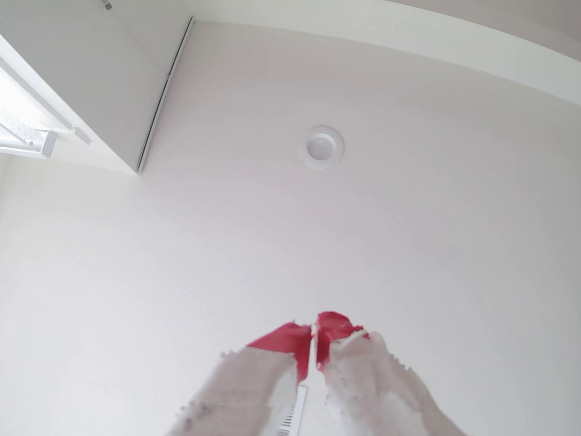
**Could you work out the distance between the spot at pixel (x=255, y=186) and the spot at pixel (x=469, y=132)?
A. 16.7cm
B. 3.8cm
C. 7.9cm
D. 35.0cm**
D. 35.0cm

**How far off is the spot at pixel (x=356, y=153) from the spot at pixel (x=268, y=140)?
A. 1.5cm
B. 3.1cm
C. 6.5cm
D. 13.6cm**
D. 13.6cm

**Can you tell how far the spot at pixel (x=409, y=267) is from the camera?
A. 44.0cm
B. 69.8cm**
B. 69.8cm

